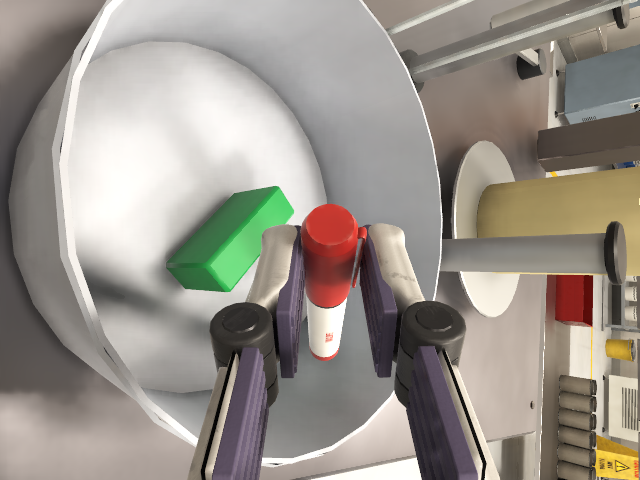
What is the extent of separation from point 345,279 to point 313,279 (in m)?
0.01

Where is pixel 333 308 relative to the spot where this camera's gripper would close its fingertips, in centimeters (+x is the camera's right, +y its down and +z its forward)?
(0.1, 1.4, 3.3)

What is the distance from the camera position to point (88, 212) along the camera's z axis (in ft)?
0.73

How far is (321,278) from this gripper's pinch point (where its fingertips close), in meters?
0.007

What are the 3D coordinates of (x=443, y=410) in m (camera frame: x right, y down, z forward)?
(0.023, 0.032, 0.081)

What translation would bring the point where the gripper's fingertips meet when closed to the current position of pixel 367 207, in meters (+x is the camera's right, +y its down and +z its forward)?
(0.033, -0.038, 0.200)

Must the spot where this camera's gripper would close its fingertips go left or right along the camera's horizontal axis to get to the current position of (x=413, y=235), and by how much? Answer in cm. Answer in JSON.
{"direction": "right", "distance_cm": 6.3}

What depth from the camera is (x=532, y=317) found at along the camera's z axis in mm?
759

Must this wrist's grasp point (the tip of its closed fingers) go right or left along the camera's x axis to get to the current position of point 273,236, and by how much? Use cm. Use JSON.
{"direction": "left", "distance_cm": 1.9}

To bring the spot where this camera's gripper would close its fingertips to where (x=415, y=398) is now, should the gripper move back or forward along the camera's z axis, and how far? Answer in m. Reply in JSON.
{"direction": "back", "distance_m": 0.040}

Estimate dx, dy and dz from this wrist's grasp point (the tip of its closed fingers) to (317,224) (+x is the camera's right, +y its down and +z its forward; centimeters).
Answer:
(-0.5, -1.7, -0.8)

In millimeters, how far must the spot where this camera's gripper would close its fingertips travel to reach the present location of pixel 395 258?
23

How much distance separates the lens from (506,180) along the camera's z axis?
601 mm

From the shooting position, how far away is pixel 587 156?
726mm

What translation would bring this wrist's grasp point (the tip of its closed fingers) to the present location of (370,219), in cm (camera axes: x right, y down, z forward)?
(3.5, -2.9, 19.9)

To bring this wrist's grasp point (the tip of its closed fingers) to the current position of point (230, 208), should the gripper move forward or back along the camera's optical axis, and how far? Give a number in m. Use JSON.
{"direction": "forward", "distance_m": 0.130}

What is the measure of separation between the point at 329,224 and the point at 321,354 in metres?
0.12

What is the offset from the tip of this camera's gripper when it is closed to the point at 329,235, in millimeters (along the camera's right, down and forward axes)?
(-1, -14, -10)

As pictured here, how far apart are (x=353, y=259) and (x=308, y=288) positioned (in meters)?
0.03

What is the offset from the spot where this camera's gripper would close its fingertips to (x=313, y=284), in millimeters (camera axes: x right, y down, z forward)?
(-6, 3, 13)
